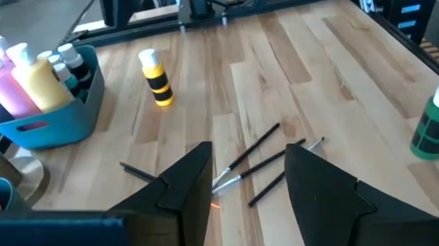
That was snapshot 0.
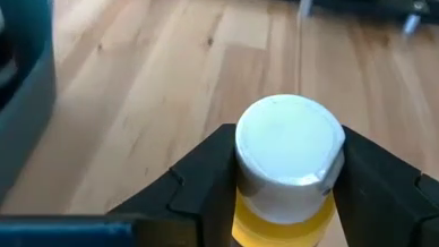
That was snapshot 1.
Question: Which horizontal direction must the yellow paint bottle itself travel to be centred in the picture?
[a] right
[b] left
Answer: [b]

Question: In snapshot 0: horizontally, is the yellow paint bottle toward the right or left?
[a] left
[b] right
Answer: [a]

